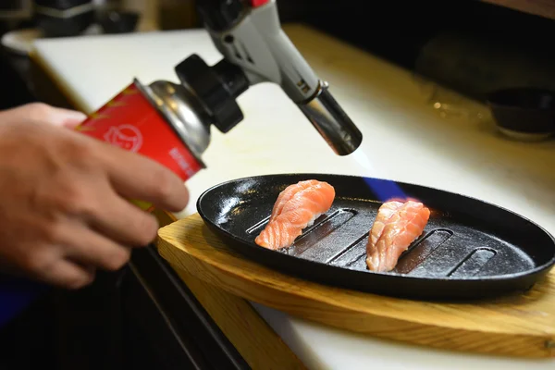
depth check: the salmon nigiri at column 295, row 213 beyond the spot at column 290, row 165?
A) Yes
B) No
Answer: B
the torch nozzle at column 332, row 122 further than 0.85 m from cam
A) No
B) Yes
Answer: A
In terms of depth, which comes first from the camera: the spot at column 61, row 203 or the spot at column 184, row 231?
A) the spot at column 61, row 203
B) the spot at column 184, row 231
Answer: A
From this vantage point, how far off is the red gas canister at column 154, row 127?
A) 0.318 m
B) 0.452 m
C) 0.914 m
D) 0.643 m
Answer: D
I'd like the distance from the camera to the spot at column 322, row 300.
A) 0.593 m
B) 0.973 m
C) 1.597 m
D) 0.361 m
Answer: A
